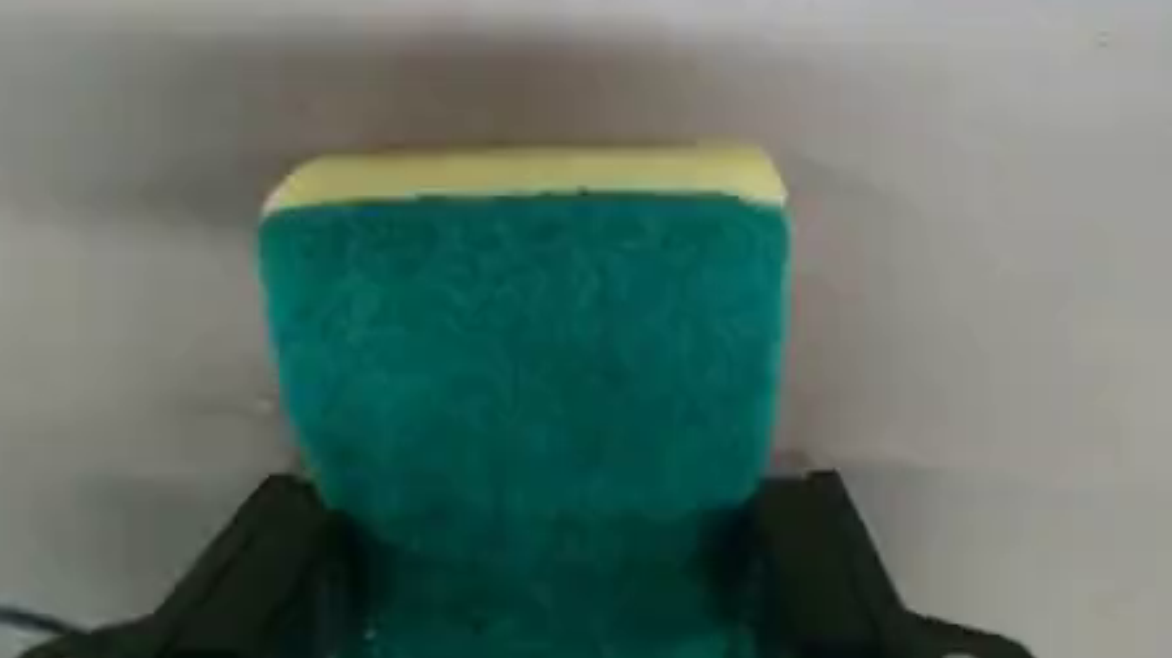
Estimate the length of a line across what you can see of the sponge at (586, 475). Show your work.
Physical size ≈ 5.9 cm
Edges: (314, 475), (760, 475)
Size in the image = 760 - 314 = 446 px
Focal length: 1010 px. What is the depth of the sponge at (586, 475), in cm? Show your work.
Depth = focal length · physical size / size in the image = 1010 · 5.9 / 446 = 13.4 cm
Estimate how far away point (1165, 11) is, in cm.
15.1
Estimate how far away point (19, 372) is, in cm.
15.5
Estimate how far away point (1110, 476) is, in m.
0.167
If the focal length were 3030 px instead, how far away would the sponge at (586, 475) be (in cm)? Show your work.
Depth = focal length · physical size / size in the image = 3030 · 5.9 / 446 = 40.1 cm
